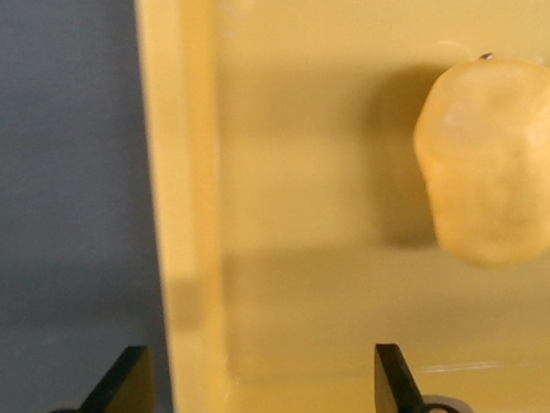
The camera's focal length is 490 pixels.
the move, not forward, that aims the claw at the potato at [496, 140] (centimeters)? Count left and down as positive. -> [-8.4, -8.2]
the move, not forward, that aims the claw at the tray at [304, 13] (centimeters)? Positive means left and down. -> [-1.4, -13.4]
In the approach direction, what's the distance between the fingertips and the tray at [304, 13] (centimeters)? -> 4.6
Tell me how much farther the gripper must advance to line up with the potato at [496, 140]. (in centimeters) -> 2.2
